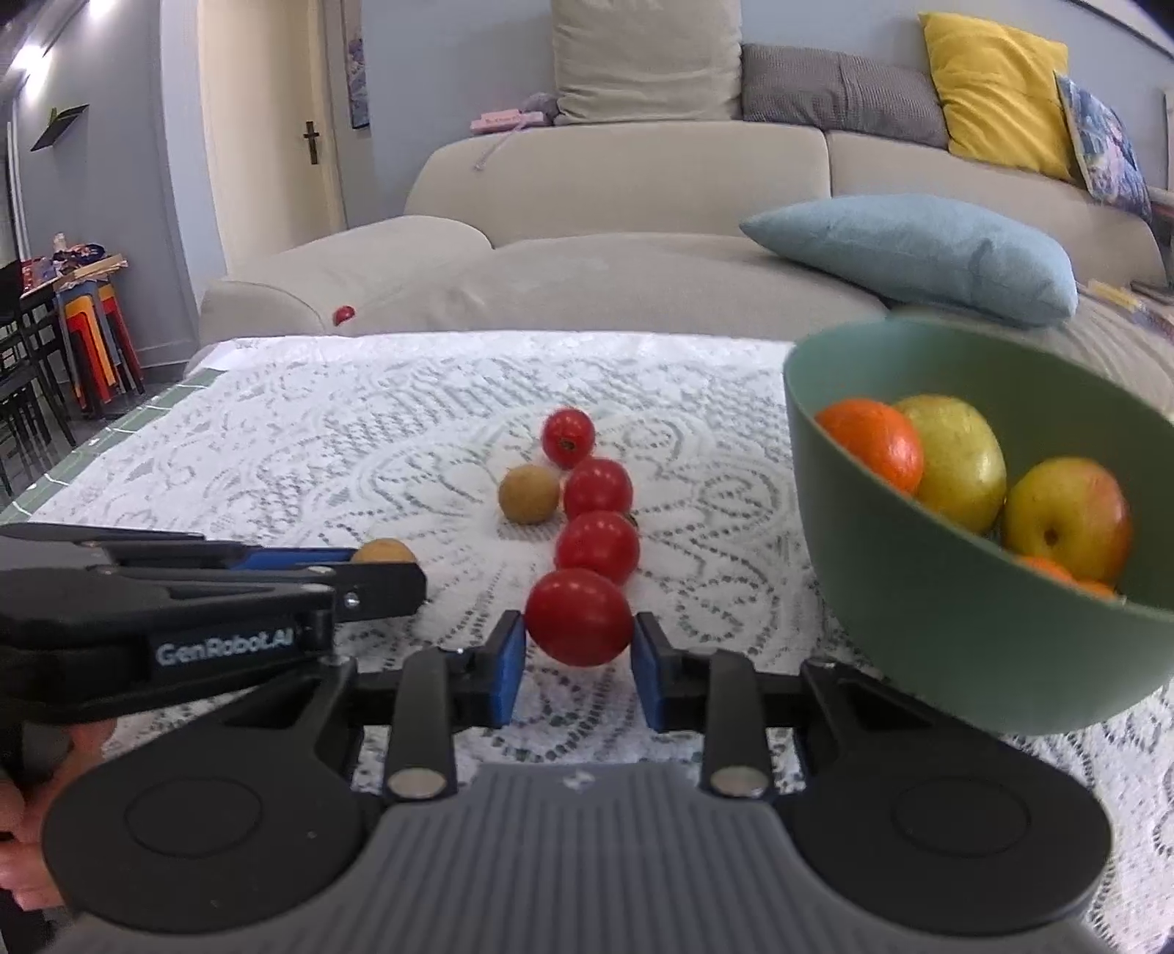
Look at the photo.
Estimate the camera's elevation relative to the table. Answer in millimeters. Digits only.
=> 145
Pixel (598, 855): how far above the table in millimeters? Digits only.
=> 91
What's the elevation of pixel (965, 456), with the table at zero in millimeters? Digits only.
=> 54
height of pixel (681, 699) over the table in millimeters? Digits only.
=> 60
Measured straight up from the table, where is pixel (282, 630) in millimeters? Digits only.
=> 72
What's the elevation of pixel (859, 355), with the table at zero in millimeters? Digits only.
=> 71
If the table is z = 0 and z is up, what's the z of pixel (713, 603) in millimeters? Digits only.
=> 0
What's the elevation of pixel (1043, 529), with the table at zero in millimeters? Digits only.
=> 42
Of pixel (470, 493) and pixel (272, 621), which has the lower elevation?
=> pixel (470, 493)
